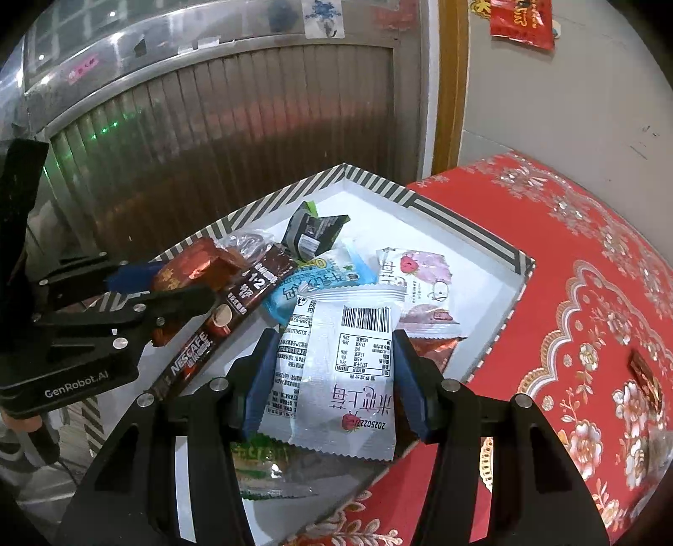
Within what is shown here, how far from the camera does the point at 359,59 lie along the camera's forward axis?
13.67 inches

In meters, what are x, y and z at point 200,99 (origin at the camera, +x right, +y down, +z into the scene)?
(-0.182, -0.242, 0.261)

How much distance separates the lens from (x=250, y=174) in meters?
0.383

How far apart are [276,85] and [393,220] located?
0.927 feet

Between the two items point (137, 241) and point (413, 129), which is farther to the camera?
point (413, 129)

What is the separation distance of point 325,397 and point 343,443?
0.073 ft

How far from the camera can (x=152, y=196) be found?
11.76 inches

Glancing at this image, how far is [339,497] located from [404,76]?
64.5 cm

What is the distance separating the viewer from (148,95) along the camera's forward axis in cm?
21.0

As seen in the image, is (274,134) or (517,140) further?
(517,140)

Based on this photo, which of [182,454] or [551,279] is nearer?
[182,454]

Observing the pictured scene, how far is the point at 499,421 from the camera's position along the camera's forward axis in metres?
0.061

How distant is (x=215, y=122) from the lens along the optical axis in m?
0.297

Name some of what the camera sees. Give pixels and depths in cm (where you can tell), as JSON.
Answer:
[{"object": "brown Nescafe stick", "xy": [202, 353], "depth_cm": 14.1}, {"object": "red floral cloth", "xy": [567, 294]}, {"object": "black packet", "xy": [316, 231], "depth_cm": 19.5}, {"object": "pink-white packet", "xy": [420, 273], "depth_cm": 17.4}, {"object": "barcode", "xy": [366, 319], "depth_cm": 11.7}, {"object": "blue packet", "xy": [311, 286]}]

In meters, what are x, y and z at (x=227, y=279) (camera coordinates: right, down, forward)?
(-0.066, 0.003, 0.152)

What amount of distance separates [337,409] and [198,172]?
0.370 m

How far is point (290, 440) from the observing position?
0.312 ft

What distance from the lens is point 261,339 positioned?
10.8 centimetres
